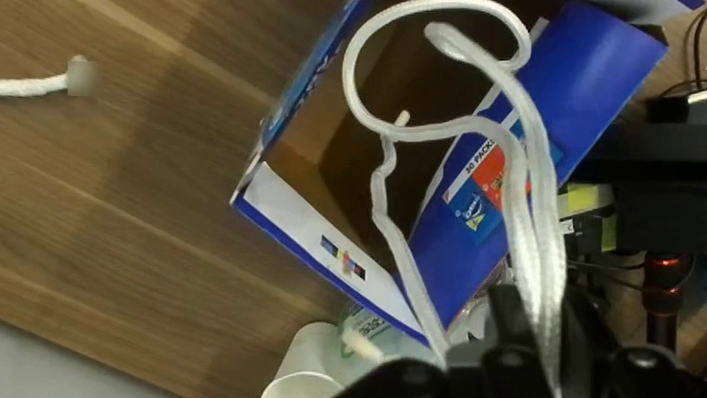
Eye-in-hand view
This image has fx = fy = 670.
> Which is further off, the spot at pixel (69, 307) or the open box @ (578, 80)?
spot at pixel (69, 307)
> What's the range from the camera to the spot at pixel (135, 99)? I need it in inches. Number only.
24.2
> Depth reading at the spot at pixel (176, 336)? I need it in inches. Number only.
27.2
> nearer the camera? the spot at pixel (642, 389) or the spot at pixel (255, 337)
spot at pixel (642, 389)
> how far away is the spot at pixel (595, 247) from the camera in this shot
I need it in inches. Number only.
25.1
> If I'm looking through this camera, how far away is the spot at pixel (309, 183)? I need it in inches. Number only.
24.1
> Could you work out the distance between the spot at pixel (255, 337) and the open box @ (578, 80)? I need it in inches. Number only.
17.0
> Give the 3D distance separating the spot at pixel (69, 307) and the spot at pixel (176, 336). I need it in inches. Number only.
4.1
